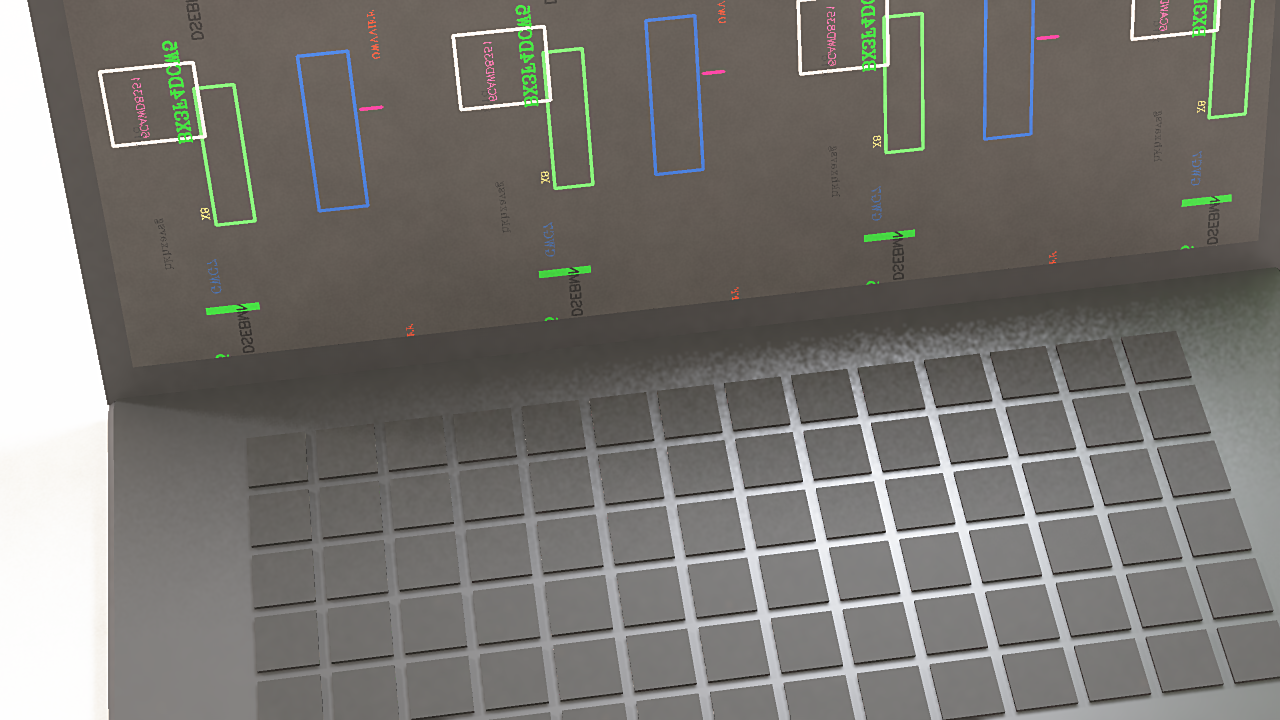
Of pixel (32, 73) and pixel (447, 261), the more remote from the camera is pixel (32, 73).
The camera is separated from the laptop seen at (682, 355) by 64.4 cm.
The camera is separated from pixel (144, 7) by 58.5 cm.
The segment joining pixel (777, 136) and the laptop seen at (682, 355) has a length of 6.8 cm.
Seen from the camera, pixel (131, 31) lies at a depth of 58.7 cm.
The camera depth at pixel (879, 324) is 65.1 cm.
The distance from the camera to pixel (573, 275) is 63.5 cm.
